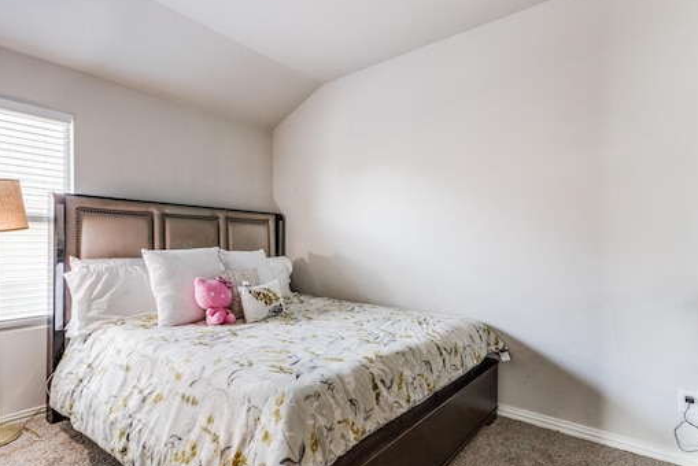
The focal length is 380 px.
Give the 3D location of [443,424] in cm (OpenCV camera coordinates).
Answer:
(46, 95, 188)

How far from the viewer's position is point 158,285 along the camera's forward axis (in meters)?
2.22

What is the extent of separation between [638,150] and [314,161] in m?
2.39

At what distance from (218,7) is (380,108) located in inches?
54.8

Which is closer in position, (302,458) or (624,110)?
(302,458)

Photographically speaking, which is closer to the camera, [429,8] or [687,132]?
[687,132]

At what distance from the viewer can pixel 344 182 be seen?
11.2 ft

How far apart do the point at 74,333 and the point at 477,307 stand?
258cm

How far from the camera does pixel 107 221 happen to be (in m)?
2.52

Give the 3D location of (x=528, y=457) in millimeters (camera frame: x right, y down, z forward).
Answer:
(954, 1206, 2067)

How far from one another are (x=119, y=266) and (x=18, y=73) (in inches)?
53.3

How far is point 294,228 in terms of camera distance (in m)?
3.81

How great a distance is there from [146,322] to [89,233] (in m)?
0.78

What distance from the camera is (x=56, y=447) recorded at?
1950mm

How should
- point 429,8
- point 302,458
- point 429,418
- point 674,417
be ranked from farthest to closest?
point 429,8 → point 674,417 → point 429,418 → point 302,458

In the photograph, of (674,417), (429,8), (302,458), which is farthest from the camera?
(429,8)

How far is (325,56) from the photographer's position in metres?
3.13

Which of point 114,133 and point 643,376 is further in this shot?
point 114,133

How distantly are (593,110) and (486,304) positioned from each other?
1.33 m

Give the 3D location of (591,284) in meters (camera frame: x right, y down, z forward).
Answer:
(1.40, 0.30, 2.31)

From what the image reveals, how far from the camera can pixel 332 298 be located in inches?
136

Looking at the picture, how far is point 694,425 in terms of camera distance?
2.04 m

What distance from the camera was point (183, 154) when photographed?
318 cm
